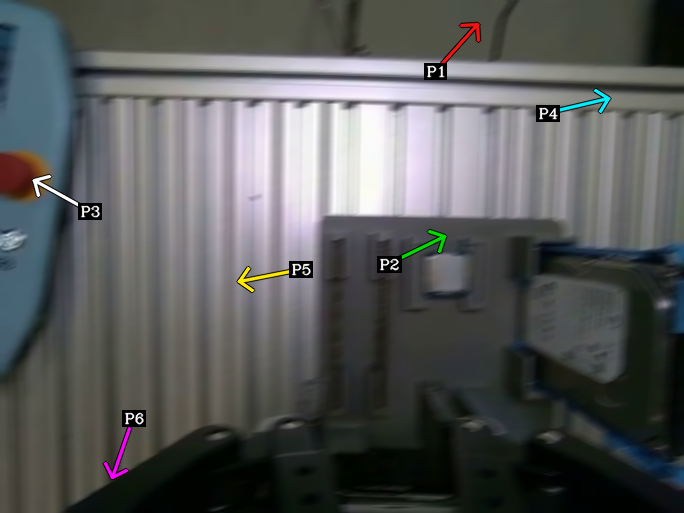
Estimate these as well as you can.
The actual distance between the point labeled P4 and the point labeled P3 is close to 46.2 centimetres.
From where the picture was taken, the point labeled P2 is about 34.7 centimetres away.
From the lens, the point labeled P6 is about 35.7 centimetres away.
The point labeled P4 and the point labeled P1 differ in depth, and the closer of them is the point labeled P4.
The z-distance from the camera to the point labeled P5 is 35.3 centimetres.
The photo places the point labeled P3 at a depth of 30.7 centimetres.
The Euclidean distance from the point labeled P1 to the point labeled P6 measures 115.6 centimetres.
